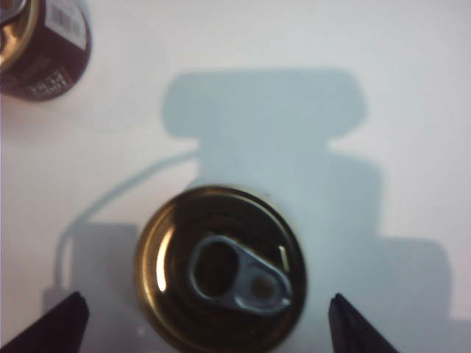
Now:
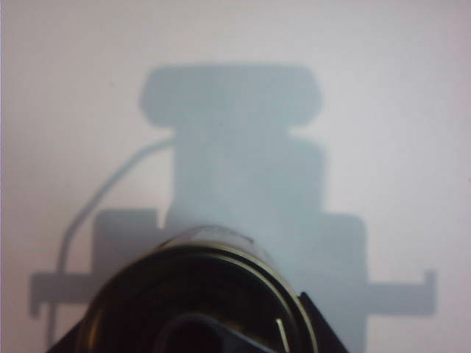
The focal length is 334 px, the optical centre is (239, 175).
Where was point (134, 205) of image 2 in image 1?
out of view
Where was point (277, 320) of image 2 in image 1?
moved
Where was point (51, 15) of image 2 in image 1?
out of view
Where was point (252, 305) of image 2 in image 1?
moved
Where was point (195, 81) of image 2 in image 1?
out of view
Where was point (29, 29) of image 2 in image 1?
out of view
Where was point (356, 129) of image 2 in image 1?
out of view
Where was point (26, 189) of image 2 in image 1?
out of view
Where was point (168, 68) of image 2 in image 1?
out of view
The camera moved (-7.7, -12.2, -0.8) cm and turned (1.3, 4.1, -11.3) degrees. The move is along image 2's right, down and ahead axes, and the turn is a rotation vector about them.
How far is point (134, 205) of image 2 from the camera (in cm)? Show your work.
Same point in image 1: out of view, so can't triangulate
Depth ~ 16.0 cm
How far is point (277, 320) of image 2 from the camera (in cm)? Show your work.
Same point in image 1: it moved, so can't triangulate
Depth ~ 7.7 cm
